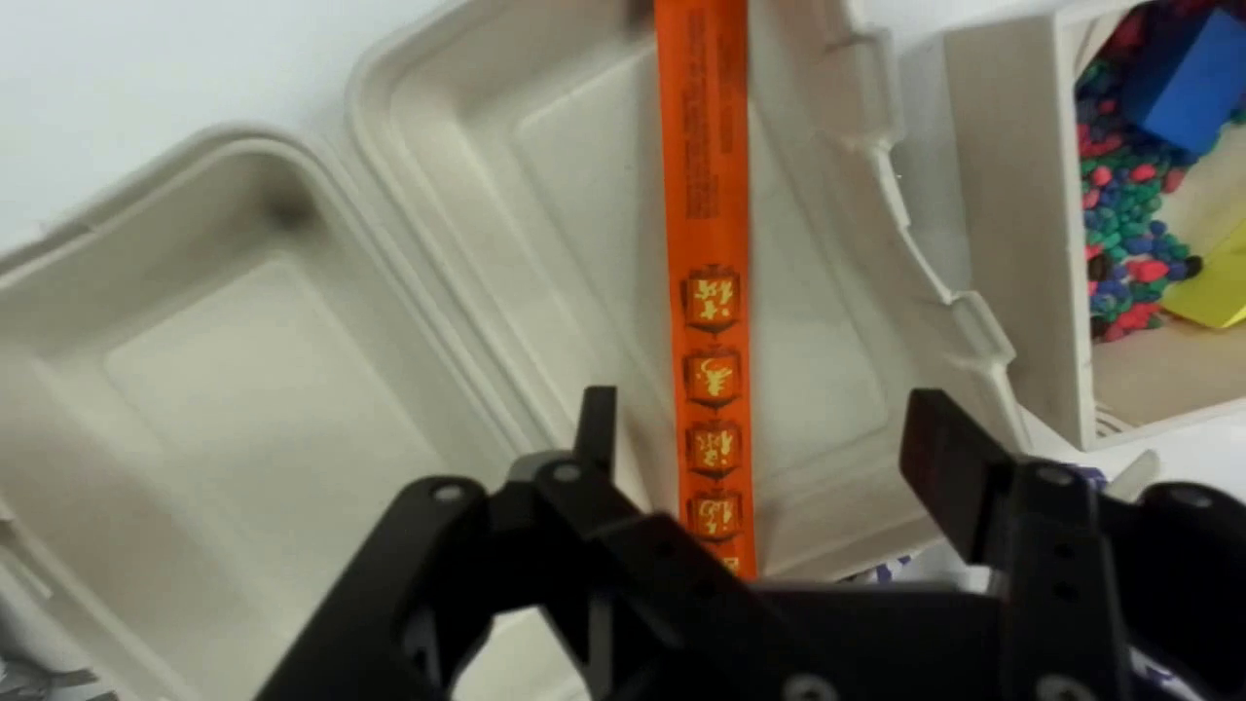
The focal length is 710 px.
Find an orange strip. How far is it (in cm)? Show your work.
Location: (710, 242)
Endpoints: (669, 290), (749, 289)
Size in the image = √((749 − 669)² + (290 − 289)²) = 80 px
Physical size ≈ 2.7 cm
Depth = focal length × physical size ÷ size in the image = 710 × 2.7 ÷ 80 = 24.0 cm
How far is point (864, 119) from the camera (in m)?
0.201
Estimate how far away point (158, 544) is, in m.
0.257
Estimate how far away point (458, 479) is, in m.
0.117
